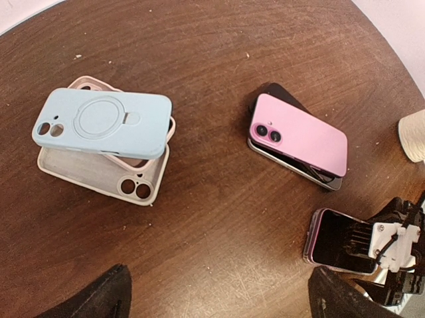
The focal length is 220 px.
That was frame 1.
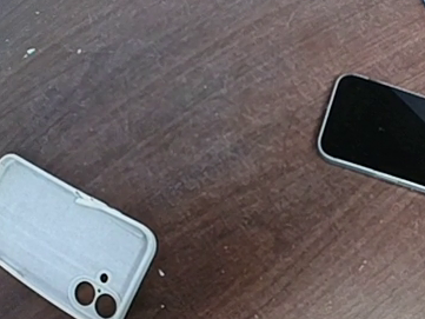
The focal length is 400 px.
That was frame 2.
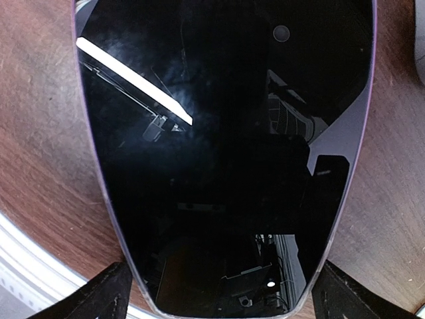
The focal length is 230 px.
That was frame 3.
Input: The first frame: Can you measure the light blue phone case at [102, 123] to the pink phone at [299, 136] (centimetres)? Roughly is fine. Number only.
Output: 22
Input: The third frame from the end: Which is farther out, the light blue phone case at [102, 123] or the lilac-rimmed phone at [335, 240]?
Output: lilac-rimmed phone
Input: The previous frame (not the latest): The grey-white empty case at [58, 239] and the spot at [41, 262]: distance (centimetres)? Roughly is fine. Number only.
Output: 2
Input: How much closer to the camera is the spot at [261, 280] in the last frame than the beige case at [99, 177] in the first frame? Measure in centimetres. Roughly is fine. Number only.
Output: 14
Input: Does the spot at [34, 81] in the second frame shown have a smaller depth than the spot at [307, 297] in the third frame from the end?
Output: no
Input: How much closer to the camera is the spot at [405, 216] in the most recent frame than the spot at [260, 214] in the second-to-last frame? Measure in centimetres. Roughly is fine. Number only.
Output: 17
